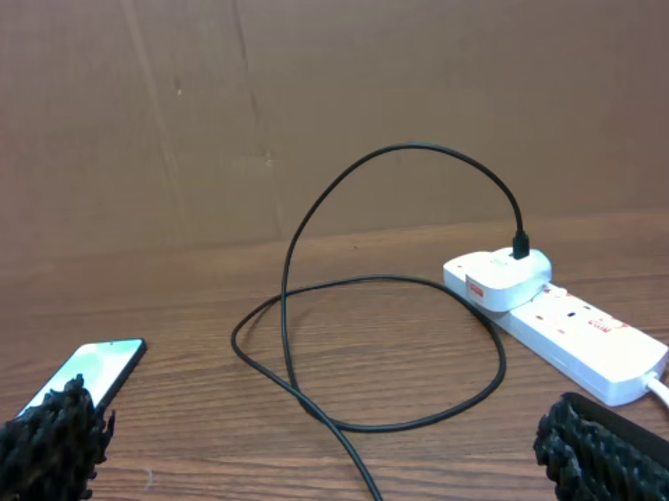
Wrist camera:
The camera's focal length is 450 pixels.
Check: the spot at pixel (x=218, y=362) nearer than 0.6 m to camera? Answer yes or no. yes
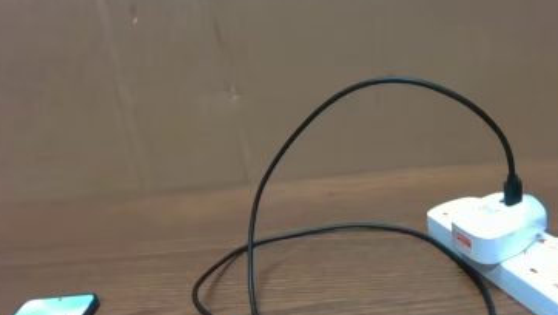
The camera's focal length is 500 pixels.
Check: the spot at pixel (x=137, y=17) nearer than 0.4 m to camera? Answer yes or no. no
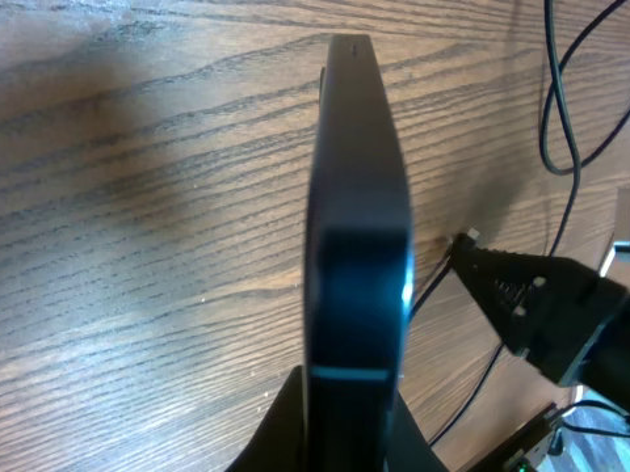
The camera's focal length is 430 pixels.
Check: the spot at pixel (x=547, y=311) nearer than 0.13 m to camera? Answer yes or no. no
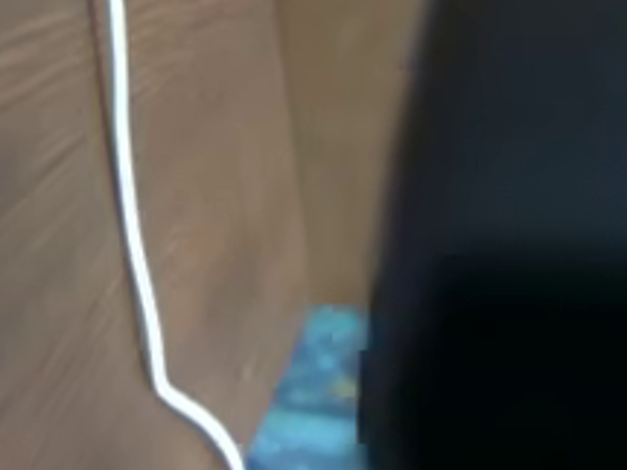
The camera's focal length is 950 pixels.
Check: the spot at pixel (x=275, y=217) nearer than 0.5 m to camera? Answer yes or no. no
